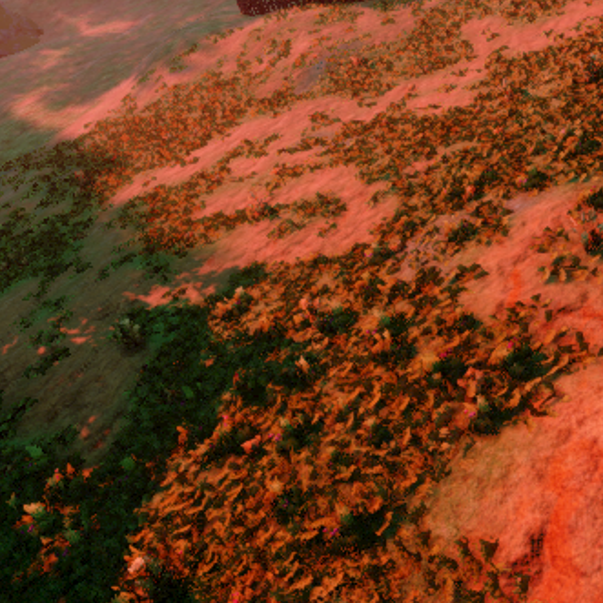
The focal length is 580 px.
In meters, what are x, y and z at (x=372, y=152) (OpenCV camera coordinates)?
(2.46, -5.03, 19.13)

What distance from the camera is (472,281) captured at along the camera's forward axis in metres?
10.2

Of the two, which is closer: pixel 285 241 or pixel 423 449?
pixel 423 449

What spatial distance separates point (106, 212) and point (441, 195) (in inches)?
604

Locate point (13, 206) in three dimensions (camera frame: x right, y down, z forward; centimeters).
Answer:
(-1267, -440, 2872)

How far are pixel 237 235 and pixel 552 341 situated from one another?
40.0 feet

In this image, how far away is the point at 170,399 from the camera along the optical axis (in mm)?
12316

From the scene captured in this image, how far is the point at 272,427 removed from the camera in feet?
30.5

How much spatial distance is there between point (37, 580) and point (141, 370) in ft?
15.8

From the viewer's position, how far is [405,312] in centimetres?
1068

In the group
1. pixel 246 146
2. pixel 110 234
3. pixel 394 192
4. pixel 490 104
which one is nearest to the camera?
pixel 394 192

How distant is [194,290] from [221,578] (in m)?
9.99

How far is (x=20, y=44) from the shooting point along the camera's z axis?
6233 cm

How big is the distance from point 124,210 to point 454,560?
20.6m

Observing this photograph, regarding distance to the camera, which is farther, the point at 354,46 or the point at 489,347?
the point at 354,46

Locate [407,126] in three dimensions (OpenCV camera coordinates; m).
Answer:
(3.79, -6.20, 19.92)

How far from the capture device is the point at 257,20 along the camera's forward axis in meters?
35.8

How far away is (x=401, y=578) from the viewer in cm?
643

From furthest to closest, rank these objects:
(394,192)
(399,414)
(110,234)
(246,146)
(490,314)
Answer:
1. (246,146)
2. (110,234)
3. (394,192)
4. (490,314)
5. (399,414)

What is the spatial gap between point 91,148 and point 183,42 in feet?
36.0

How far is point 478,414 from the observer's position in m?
7.40

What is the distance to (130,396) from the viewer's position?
44.4 ft
